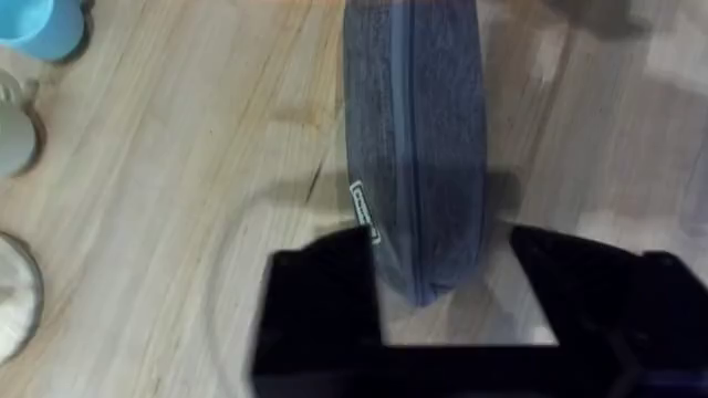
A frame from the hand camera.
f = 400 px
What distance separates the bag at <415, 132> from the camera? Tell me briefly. Approximately 18.5cm.
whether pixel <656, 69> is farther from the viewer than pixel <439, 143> yes
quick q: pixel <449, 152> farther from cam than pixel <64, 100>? no
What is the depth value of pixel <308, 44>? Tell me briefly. Estimated at 29.0cm.
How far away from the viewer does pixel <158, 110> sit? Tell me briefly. Depth: 29.5cm.
